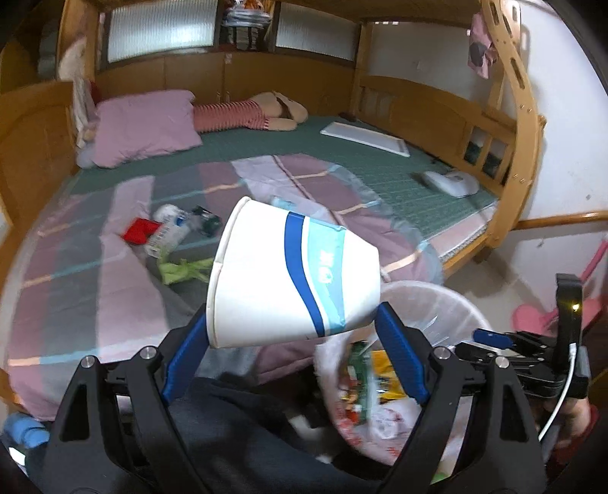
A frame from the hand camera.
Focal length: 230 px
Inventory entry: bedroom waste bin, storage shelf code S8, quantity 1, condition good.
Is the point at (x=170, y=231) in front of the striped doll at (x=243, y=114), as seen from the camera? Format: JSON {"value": true}
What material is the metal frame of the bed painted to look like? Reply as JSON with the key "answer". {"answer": "The bed frame is not metal; it appears to be made of wood."}
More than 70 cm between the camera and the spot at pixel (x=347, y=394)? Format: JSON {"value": false}
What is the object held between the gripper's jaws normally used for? It is a cup, normally used for holding drinks.
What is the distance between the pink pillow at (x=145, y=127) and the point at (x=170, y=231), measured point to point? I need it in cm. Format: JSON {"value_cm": 69.4}
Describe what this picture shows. A gripper with blue-padded jaws holds a white and blue paper cup near a lined waste bin, with a wooden bed covered in bedding and assorted items behind it.
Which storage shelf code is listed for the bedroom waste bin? The listed storage shelf code is S8.
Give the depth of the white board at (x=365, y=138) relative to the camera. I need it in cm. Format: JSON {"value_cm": 121.2}
